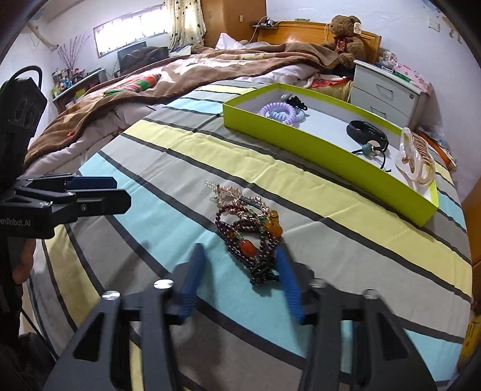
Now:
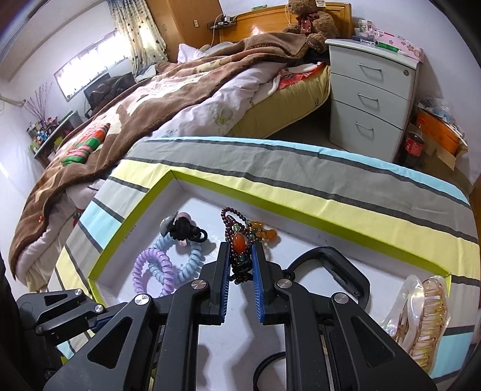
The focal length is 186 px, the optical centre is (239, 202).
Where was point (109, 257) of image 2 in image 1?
[239, 103]
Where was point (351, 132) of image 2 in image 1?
hidden
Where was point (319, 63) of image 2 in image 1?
[344, 77]
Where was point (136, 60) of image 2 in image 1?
[174, 37]
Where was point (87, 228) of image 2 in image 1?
[180, 107]
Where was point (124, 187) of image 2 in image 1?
[220, 93]
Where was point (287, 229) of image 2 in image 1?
[344, 117]
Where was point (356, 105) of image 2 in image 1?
hidden
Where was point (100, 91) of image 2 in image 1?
[134, 56]
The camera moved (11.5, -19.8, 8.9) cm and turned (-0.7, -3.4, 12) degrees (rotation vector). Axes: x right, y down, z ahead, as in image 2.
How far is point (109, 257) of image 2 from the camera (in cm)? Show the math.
Match in image 1: (239, 103)
Lens distortion: too large to triangulate
Estimated depth ≈ 14.7 cm
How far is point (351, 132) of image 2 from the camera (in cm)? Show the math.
Match in image 1: hidden, so can't triangulate
Estimated depth ≈ 74.7 cm
